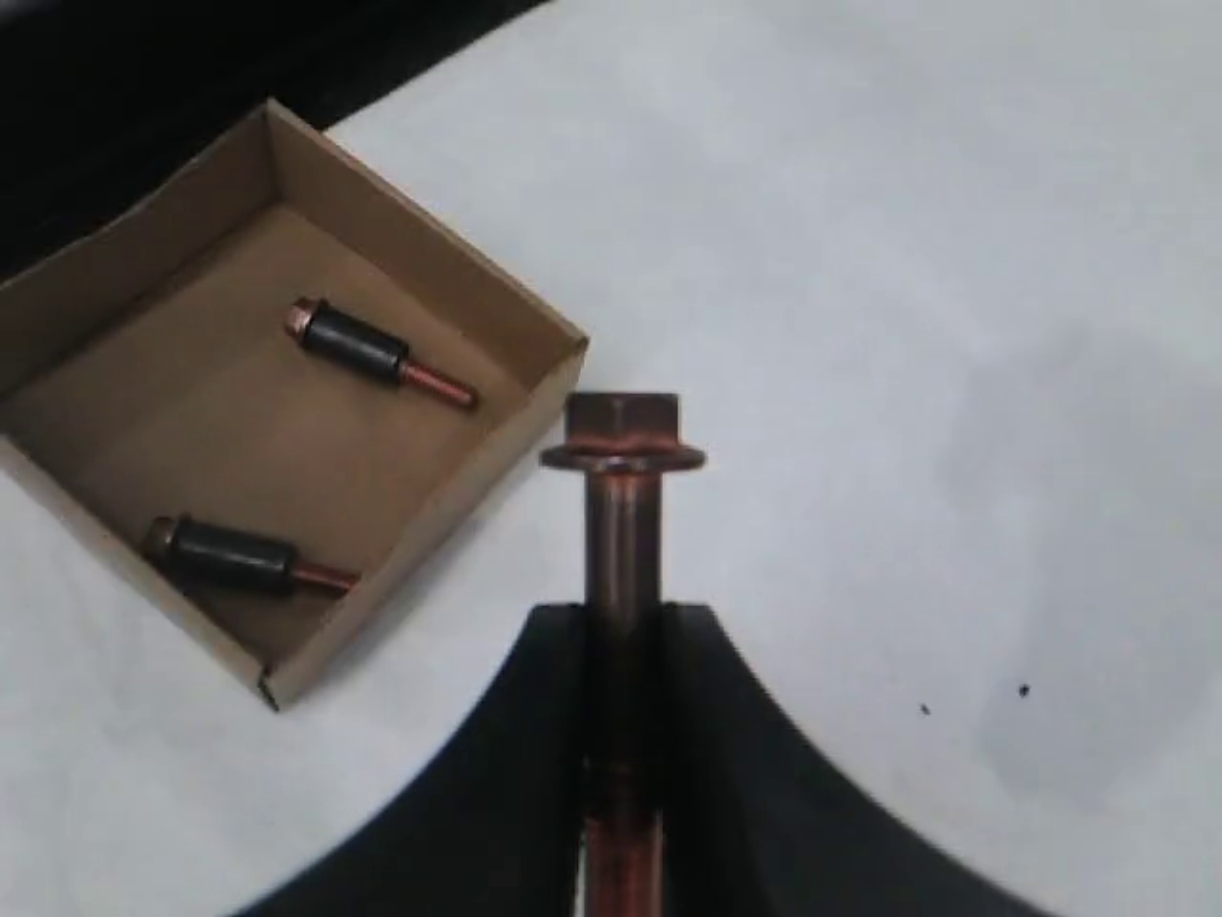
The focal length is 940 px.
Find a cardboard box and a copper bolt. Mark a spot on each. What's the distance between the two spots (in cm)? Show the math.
Cardboard box: at (159, 392), depth ~ 33.3 cm
Copper bolt: at (621, 438), depth ~ 10.7 cm
Offset in the image plane ~ 16.0 cm
Depth offset = 33.3 - 10.7 = 22.6 cm
Straight-line distance = sqrt(offset in the image plane**2 + depth offset**2) = sqrt(16.0**2 + 22.6**2) = 27.7 cm
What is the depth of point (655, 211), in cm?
41.3
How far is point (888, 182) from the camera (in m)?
0.45
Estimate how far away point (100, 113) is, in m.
0.38
